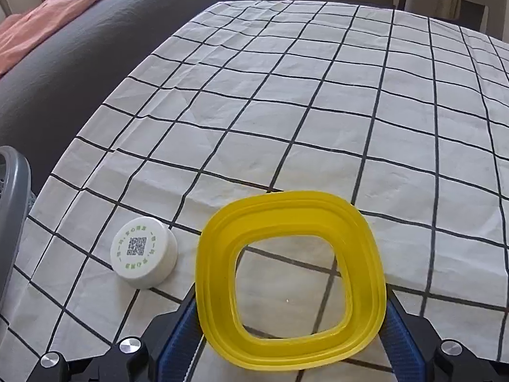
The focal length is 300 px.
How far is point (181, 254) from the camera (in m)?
0.15
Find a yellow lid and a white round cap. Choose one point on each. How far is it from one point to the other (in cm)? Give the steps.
Yellow lid: at (321, 214), depth ≈ 12.4 cm
White round cap: at (144, 249), depth ≈ 14.0 cm
Gap across the image ≈ 9.1 cm
Depth gap = 14.0 - 12.4 = 1.6 cm
Distance = sqrt(gap across the image^2 + depth gap^2) = sqrt(9.1^2 + 1.6^2) = 9.2 cm
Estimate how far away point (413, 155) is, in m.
0.18
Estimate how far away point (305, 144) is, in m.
0.19
